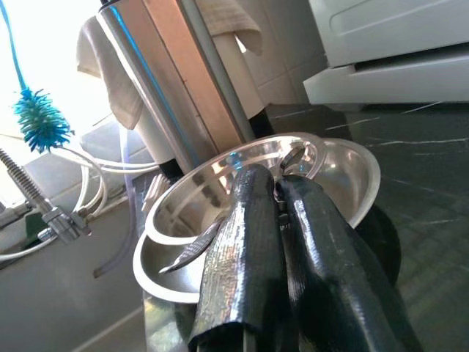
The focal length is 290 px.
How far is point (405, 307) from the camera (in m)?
0.141
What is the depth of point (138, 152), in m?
0.566
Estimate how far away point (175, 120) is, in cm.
36.7
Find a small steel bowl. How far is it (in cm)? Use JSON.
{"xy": [198, 199], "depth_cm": 27.2}
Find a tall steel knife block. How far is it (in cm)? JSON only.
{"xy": [160, 38], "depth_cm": 33.6}
